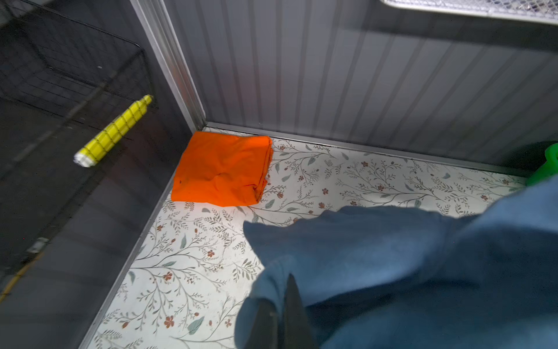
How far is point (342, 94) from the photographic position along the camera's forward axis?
497mm

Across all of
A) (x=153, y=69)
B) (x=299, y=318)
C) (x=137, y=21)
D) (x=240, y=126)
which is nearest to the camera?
(x=299, y=318)

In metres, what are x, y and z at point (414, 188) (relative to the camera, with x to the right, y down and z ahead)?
(0.354, 0.035, 0.511)

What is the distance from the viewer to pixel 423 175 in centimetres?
53.2

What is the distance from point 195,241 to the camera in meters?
0.44

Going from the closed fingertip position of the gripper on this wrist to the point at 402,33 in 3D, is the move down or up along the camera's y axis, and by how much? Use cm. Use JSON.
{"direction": "up", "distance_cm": 30.2}

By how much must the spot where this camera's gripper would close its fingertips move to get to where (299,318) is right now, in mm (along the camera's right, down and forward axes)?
(8, -4, -27)

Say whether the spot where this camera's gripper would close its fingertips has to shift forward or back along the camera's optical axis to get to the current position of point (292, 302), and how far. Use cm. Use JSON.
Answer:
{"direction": "back", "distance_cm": 2.0}

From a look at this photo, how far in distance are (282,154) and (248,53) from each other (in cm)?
25.0

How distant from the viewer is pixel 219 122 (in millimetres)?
662

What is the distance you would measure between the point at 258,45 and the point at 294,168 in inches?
11.36

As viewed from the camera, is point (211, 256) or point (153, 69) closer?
point (211, 256)

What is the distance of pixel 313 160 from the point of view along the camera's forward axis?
556mm

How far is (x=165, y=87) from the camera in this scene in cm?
50.6

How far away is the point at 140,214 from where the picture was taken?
48.0 centimetres

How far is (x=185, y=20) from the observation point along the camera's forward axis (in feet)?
1.41

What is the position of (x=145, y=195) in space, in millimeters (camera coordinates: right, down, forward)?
(-334, 48, 488)

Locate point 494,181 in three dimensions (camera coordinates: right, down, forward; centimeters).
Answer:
(57.7, 1.6, 52.4)

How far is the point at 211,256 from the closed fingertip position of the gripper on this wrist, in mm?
377

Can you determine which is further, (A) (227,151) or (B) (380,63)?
(A) (227,151)

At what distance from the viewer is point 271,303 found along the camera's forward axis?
75 mm

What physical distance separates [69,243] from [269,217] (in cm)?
36.2

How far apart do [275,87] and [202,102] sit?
0.807 ft

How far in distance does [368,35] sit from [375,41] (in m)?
0.02

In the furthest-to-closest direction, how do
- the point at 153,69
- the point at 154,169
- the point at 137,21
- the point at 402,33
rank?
the point at 154,169 → the point at 153,69 → the point at 137,21 → the point at 402,33

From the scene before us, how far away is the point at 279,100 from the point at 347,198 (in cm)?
30.8

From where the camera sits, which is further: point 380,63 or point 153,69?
point 153,69
